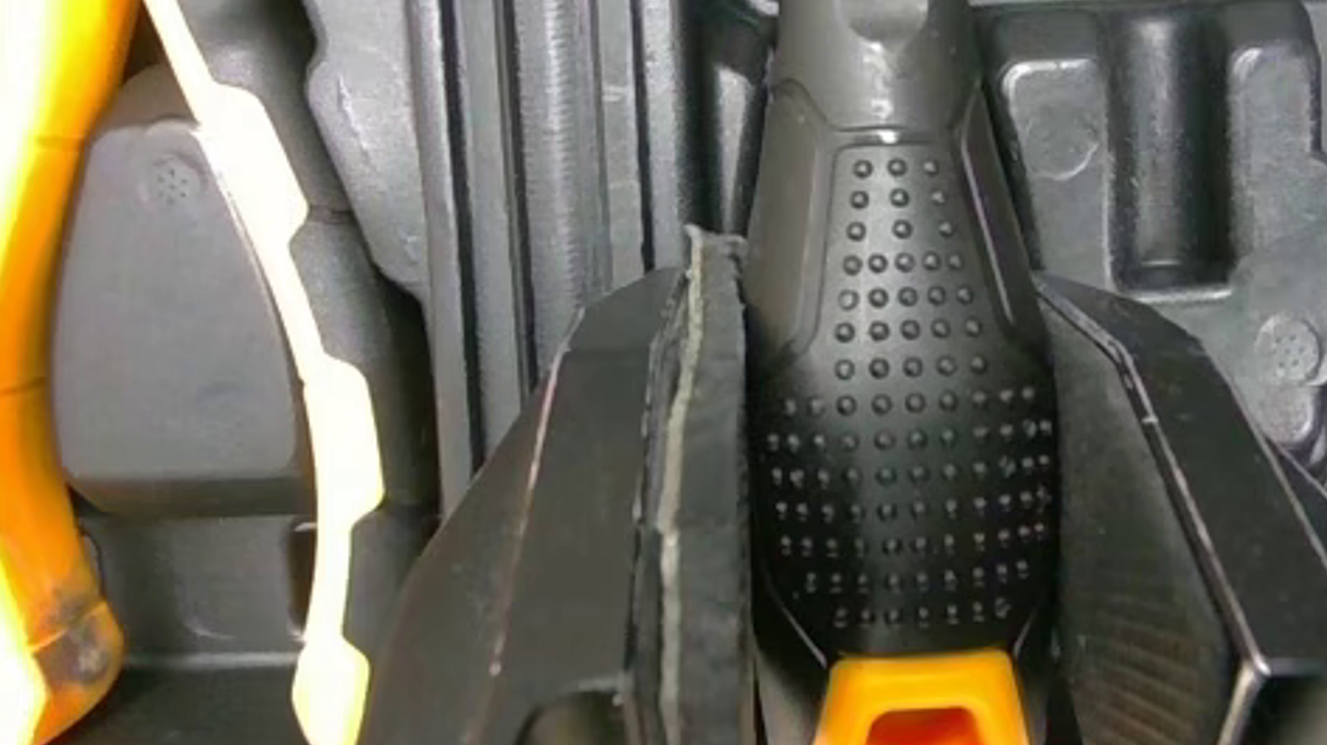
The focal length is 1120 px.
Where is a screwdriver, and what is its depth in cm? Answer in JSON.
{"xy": [903, 411], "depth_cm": 8.0}
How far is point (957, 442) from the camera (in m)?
0.080
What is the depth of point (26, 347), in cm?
11.8
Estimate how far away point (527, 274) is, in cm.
10.8
